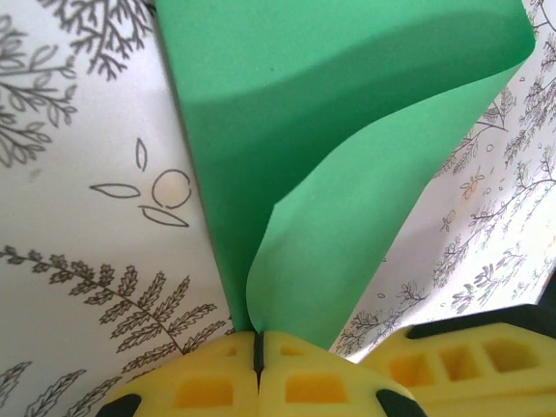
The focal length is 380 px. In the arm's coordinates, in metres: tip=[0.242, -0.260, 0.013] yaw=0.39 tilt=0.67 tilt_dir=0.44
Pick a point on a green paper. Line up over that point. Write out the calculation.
Green paper: at (287, 66)
Where the gripper would land: (252, 345)
Offset right in the image ≈ 0.007 m
Offset up in the image ≈ 0.065 m
Image right, in the arm's axes = (cos(yaw), sin(yaw)) = (cos(0.39), sin(0.39)) = (0.925, 0.380)
Image up, in the arm's axes = (-sin(yaw), cos(yaw)) = (-0.380, 0.925)
Move = offset right × image right + offset up × image up = 0.007 × (0.925, 0.380) + 0.065 × (-0.380, 0.925) = (-0.018, 0.063) m
Goal = tip + move = (0.242, -0.260) + (-0.018, 0.063) = (0.224, -0.197) m
Distance to move = √((-0.018)² + 0.063²) = 0.066 m
Lined up before the move (within 0.02 m)? 0.066 ≥ 0.02, so no
